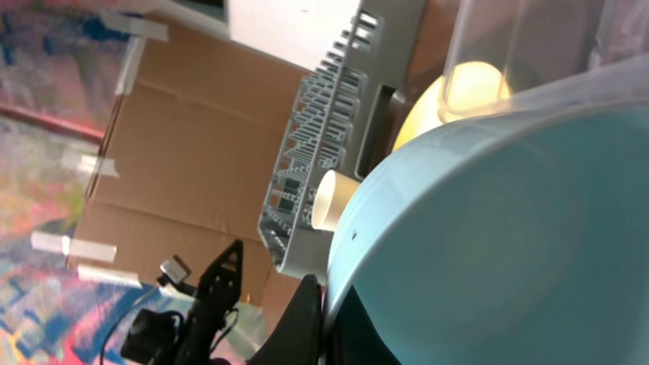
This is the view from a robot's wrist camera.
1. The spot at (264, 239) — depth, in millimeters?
about 723 mm
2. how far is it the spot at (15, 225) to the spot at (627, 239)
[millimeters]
about 1314 mm
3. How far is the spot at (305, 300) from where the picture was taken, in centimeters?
about 7.5 cm
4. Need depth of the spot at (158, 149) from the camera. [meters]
about 1.026 m
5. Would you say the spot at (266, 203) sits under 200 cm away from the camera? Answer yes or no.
yes
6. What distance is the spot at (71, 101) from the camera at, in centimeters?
about 97.2 cm
